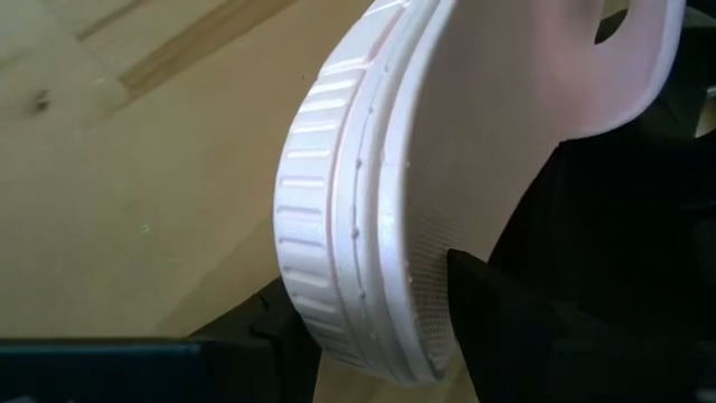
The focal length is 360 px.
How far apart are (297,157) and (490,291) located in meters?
0.05

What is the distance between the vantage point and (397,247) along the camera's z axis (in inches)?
2.88

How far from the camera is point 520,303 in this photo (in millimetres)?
71

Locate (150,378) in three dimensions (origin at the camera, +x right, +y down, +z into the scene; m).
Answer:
(-0.020, 0.017, 0.035)

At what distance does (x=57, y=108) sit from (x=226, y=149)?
0.116 feet

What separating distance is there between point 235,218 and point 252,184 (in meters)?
0.01

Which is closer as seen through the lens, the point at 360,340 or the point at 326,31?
the point at 360,340

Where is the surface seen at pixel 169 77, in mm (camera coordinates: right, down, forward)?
(-47, -32, 89)

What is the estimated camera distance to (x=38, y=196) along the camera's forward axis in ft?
0.24

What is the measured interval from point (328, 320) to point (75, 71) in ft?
0.26

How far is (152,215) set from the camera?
8.3cm

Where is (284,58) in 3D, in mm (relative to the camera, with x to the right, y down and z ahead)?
(-22, -43, 106)

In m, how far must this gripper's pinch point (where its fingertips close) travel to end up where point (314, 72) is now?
0.07

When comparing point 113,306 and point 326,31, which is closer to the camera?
point 113,306

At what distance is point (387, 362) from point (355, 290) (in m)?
0.02

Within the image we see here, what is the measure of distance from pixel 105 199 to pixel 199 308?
0.105ft

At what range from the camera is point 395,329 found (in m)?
0.08

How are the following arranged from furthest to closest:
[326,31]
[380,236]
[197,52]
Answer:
[326,31] > [197,52] > [380,236]

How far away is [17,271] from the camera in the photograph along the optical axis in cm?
7.0

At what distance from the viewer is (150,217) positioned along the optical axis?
83 mm

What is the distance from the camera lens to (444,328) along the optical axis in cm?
9.3

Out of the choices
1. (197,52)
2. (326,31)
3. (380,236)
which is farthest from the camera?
(326,31)

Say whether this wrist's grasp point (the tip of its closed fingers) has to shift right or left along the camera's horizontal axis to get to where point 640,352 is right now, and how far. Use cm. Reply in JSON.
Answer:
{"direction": "right", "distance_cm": 2.4}

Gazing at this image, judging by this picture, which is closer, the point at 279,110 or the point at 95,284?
the point at 95,284

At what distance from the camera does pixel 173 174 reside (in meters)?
0.09

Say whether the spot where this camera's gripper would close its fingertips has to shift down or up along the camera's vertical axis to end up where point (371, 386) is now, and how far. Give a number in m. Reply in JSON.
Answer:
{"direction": "down", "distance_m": 0.035}

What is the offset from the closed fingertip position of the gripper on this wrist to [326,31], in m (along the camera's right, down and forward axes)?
(-0.021, -0.074, 0.006)
